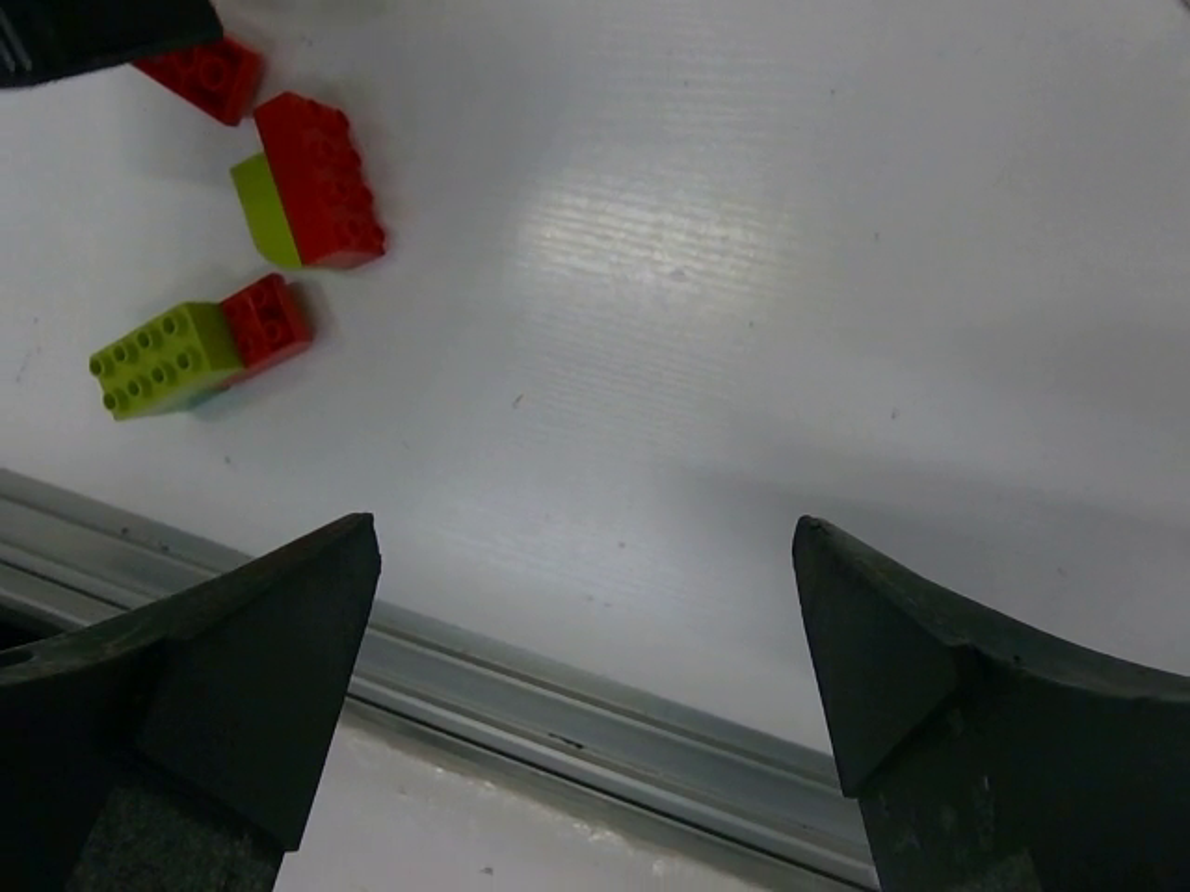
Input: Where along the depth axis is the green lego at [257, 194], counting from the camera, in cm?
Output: 28.8 centimetres
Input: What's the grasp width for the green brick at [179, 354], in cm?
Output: 3.8 centimetres
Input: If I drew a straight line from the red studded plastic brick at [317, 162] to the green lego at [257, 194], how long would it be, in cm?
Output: 2.9 centimetres
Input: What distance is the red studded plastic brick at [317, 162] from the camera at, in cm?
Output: 28.2 centimetres
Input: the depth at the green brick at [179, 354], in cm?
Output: 30.2 centimetres
